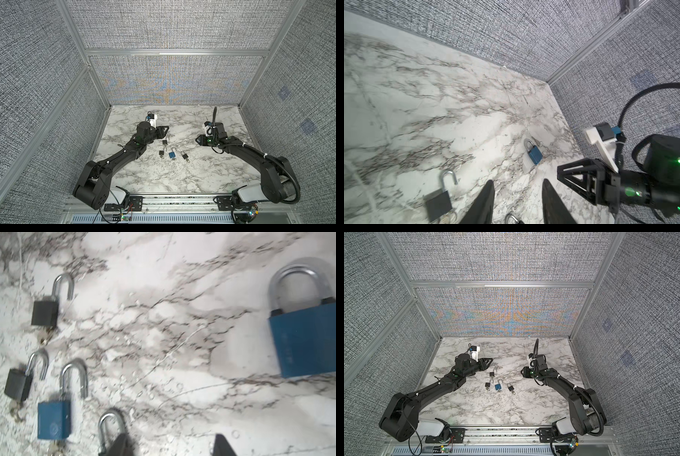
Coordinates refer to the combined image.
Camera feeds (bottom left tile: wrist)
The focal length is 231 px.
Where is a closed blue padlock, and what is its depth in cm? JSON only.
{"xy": [313, 339], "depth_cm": 14.3}
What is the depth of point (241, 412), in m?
0.170
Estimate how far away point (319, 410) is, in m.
0.150
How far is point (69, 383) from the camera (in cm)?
24.7
